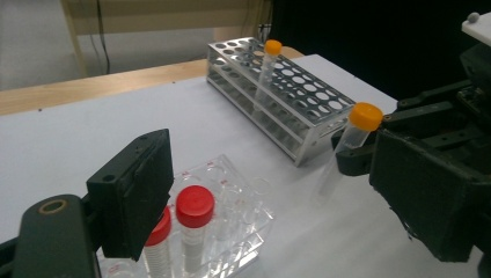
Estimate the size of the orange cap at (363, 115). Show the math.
Real span: about 2.0 cm
Endpoints: (352, 110), (379, 123)
Apparent span = sqrt((379 - 352)^2 + (123 - 110)^2) = 30 px
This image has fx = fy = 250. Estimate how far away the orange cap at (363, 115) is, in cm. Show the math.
Depth = focal length * real span / apparent span = 250 * 2.0 / 30 = 16.7 cm
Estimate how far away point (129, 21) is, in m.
1.365
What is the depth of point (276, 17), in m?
1.480
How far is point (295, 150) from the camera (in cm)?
33.5
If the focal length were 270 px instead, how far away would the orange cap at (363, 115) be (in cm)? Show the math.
Depth = focal length * real span / apparent span = 270 * 2.0 / 30 = 18.0 cm
